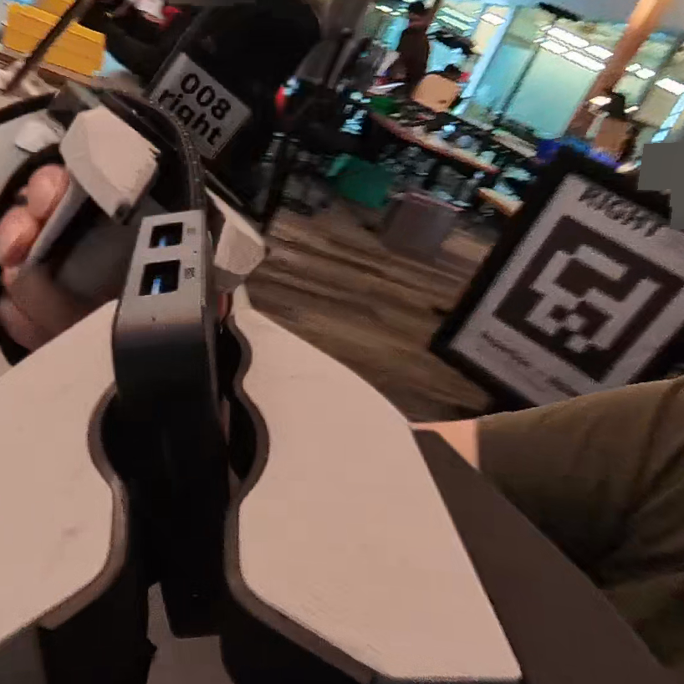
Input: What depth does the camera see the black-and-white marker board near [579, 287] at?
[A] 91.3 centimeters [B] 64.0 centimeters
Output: [A]
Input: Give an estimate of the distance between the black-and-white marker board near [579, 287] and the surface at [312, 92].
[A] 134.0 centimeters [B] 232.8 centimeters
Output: [A]
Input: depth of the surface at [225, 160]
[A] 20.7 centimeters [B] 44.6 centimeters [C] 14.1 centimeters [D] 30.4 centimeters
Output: [D]
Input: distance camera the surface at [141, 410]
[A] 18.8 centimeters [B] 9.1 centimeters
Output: [B]
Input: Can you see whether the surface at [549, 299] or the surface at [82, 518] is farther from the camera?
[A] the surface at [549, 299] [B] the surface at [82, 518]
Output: [A]
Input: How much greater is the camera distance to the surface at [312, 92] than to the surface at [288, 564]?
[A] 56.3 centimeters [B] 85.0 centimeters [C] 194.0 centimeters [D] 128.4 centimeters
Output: [C]
